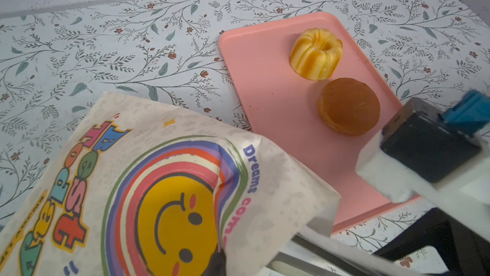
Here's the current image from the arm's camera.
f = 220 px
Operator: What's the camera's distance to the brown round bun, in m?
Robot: 0.353 metres
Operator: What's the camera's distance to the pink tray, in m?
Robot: 0.401 metres
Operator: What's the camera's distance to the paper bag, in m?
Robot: 0.134 metres
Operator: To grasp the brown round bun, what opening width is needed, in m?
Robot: 0.097 metres
